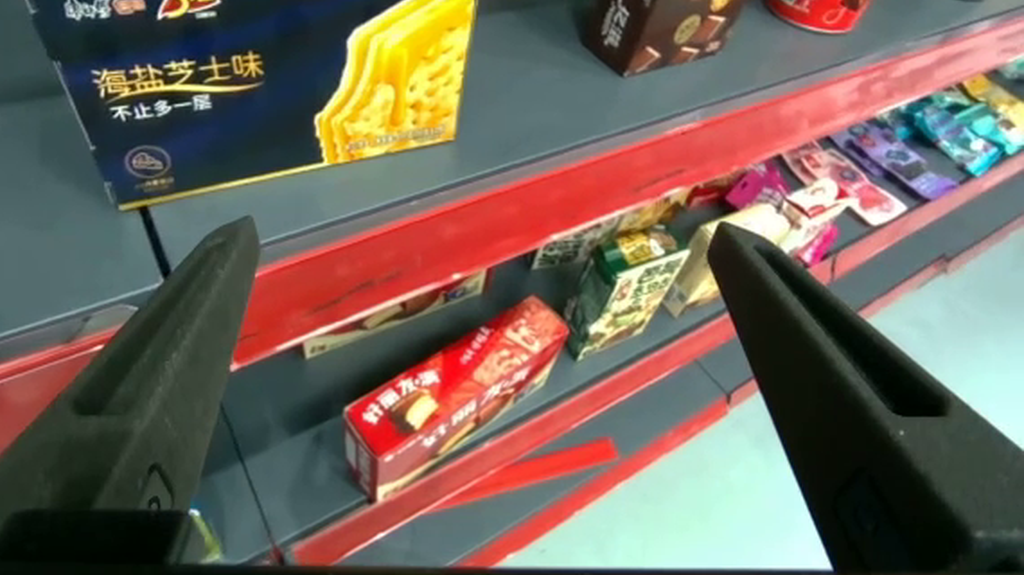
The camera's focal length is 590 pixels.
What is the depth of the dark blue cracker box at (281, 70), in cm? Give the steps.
Physical size ≈ 15.6 cm
Edges: (60, 70), (464, 70)
Size in pixels = 464 − 60 = 404 px
Depth = focal length × physical size ÷ size in pixels = 590 × 15.6 ÷ 404 = 22.8 cm
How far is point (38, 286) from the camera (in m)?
0.222
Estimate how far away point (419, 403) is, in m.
0.534
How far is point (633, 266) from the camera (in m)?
0.614
